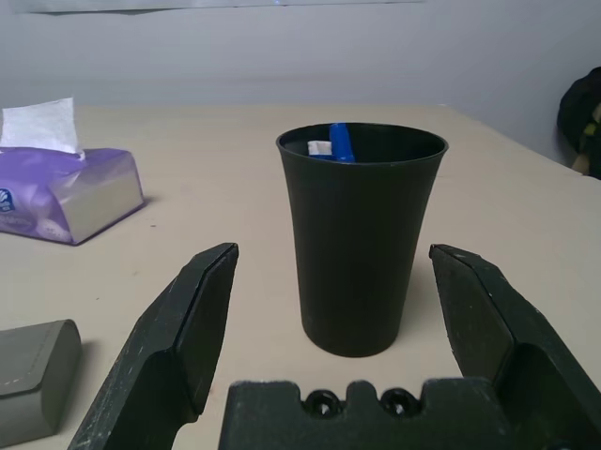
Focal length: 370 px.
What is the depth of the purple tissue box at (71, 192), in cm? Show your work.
Physical size ≈ 8.2 cm
Opposite edges: (71, 155), (71, 244)
Size in the image = 244 − 155 = 89 px
Distance from the camera = focal length × physical size / size in the image = 370 × 8.2 / 89 = 34.1 cm
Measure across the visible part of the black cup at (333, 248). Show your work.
Physical size ≈ 13.2 cm
Opposite edges: (310, 338), (367, 124)
Size in the image = √((367 − 310)² + (338 − 124)²) = 221 px
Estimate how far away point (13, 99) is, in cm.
139.1
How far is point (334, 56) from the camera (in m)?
1.29
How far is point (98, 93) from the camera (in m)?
1.37
